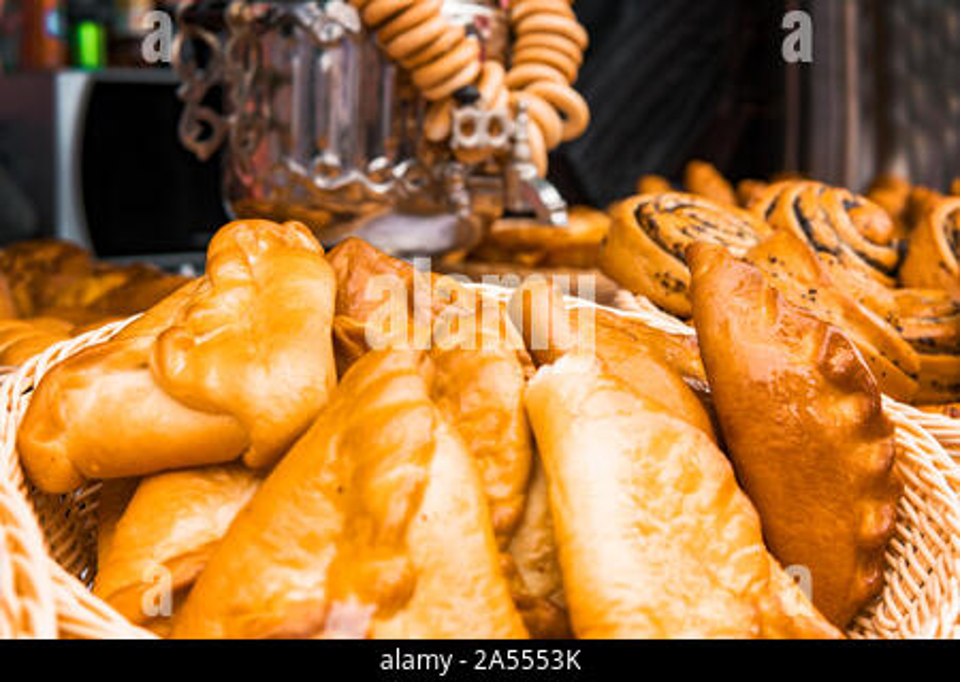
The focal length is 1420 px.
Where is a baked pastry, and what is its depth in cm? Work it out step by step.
Pixel: (798, 429)
Edges: (722, 250), (867, 599)
Size in pixels = √((867 − 722)² + (599 − 250)²) = 378 px
Physical size ≈ 13.0 cm
Distance = focal length × physical size ÷ size in pixels = 1420 × 13.0 ÷ 378 = 48.8 cm
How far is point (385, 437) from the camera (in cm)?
43.4
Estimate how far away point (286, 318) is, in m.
0.479
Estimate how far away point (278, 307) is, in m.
0.482
